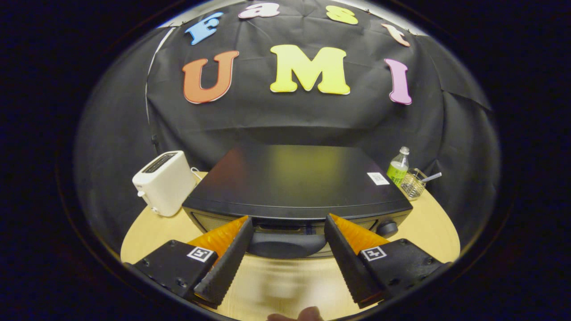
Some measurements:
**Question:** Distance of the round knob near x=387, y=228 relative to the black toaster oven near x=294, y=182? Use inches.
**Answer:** The distance is about 6.3 in.

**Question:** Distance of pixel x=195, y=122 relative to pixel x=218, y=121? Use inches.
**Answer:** The distance is about 5.3 in.

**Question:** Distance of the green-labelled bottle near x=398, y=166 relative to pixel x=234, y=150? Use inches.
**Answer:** The distance is about 17.3 in.

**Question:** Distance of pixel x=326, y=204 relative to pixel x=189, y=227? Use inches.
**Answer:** The distance is about 15.2 in.

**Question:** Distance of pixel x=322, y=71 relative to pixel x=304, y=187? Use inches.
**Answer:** The distance is about 23.2 in.

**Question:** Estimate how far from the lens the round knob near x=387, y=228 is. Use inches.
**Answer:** It's roughly 5.7 in from the lens.

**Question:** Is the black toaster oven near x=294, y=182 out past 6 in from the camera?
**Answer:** yes

